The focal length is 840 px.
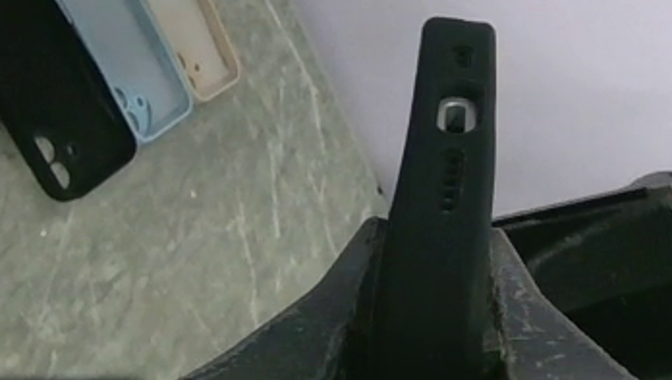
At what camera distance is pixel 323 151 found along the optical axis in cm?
79.4

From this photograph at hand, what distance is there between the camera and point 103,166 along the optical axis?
54.7 centimetres

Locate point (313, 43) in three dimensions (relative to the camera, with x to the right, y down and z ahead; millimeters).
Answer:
(-20, -155, 886)

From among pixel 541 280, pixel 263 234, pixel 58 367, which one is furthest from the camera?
pixel 263 234

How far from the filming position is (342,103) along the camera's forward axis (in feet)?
2.96

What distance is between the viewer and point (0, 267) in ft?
1.56

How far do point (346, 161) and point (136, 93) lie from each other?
11.11 inches

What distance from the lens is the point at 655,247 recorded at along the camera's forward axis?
22.4 cm

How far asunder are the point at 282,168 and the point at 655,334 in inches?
20.18

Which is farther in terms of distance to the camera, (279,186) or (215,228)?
(279,186)

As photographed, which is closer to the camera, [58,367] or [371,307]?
[371,307]

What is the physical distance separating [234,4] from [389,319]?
0.66m

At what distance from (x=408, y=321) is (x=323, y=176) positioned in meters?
0.69

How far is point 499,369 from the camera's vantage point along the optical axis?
8.4 cm

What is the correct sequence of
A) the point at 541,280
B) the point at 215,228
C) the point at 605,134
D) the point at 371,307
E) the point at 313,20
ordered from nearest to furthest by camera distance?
the point at 371,307, the point at 541,280, the point at 215,228, the point at 605,134, the point at 313,20

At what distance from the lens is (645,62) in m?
0.77

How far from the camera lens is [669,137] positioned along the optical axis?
79.8 centimetres

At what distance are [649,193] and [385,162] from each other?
683 mm

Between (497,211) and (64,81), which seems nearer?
(64,81)

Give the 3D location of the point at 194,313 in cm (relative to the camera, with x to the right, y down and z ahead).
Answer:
(-9.2, 8.2, 59.0)

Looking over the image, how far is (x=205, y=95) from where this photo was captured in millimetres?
657

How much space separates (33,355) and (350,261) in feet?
1.30

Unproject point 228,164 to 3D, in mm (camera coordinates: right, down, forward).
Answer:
(-79, -20, 665)
